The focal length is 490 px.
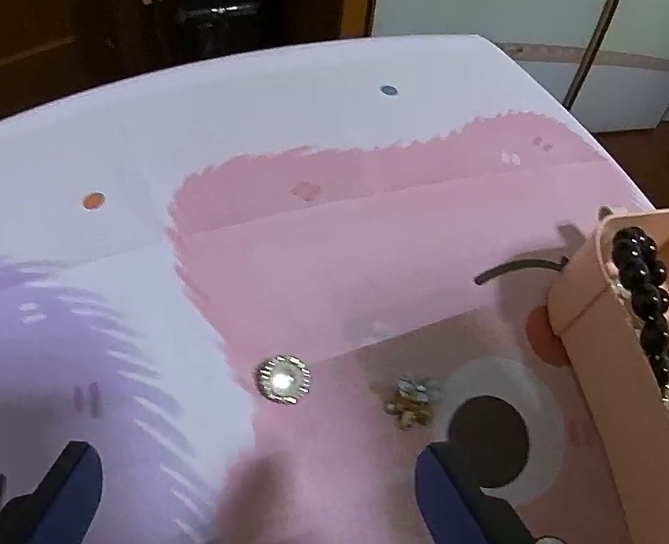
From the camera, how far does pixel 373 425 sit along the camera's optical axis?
194mm

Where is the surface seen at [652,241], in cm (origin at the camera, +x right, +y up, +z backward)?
(16.7, 2.0, -21.4)

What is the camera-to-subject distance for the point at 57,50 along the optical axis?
3.896ft

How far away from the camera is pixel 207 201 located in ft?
0.82

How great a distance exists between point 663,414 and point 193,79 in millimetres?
339

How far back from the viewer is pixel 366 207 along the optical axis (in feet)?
0.86

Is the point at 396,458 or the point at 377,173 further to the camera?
the point at 377,173

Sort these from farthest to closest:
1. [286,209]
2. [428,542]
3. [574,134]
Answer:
[574,134] > [286,209] > [428,542]

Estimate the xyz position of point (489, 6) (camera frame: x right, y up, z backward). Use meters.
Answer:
(0.371, 0.598, -0.944)

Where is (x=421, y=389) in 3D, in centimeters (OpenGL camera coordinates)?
(3.8, -5.0, -20.4)

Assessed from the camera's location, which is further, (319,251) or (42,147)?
(42,147)

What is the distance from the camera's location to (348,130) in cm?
30.0

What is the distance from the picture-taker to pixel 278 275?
23.0 centimetres

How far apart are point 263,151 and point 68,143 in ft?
0.41

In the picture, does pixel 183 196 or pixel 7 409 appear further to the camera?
pixel 183 196

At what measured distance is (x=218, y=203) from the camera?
0.25 meters

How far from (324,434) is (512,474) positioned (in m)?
0.09

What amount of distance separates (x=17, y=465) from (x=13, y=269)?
10.6 cm

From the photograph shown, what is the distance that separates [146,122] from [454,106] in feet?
0.70

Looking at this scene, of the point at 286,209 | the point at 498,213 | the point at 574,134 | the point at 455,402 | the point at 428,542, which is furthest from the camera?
the point at 574,134

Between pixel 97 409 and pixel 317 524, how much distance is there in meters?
0.10

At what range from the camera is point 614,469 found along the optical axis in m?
0.19

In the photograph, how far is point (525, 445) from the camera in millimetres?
197
